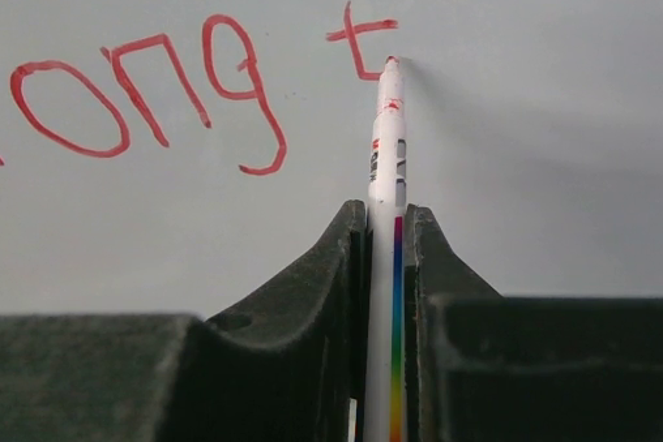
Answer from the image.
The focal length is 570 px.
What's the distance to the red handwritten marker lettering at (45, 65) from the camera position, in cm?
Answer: The red handwritten marker lettering at (45, 65) sits about 18.3 cm away.
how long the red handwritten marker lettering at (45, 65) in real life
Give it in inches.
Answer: It's about 1.6 in long.
